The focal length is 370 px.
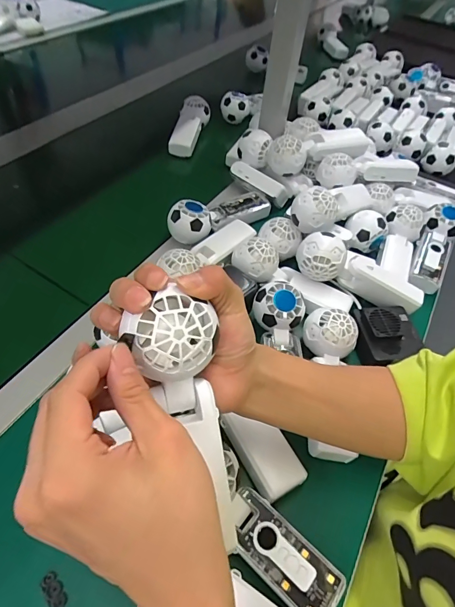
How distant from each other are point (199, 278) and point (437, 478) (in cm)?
28.9

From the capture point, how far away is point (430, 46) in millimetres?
1318

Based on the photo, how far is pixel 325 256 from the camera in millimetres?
457

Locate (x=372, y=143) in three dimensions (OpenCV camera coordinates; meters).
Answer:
(0.282, -0.309, 0.711)

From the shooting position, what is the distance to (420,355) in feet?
1.191

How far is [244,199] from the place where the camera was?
0.604 m

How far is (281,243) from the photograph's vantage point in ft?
1.703

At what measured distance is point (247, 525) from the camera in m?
0.317

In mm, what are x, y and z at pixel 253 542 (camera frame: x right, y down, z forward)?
(22, 202, 310)

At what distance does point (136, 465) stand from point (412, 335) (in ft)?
1.306

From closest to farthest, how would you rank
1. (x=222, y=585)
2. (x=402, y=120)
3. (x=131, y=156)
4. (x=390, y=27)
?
1. (x=222, y=585)
2. (x=402, y=120)
3. (x=131, y=156)
4. (x=390, y=27)

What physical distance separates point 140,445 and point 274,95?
69.5 centimetres

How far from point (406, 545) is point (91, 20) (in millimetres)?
1546

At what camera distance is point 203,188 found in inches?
29.99

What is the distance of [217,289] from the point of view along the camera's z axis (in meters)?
0.232

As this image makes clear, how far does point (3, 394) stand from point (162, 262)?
23.0cm

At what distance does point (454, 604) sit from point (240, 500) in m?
0.169

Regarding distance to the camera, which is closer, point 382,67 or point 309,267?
point 309,267

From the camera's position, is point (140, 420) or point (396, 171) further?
point (396, 171)

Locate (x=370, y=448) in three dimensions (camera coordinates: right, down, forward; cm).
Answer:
(13.1, 13.2, 33.4)

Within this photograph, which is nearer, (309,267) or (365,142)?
(309,267)

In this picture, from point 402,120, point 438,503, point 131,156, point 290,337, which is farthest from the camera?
point 131,156

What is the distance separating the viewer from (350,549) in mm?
342
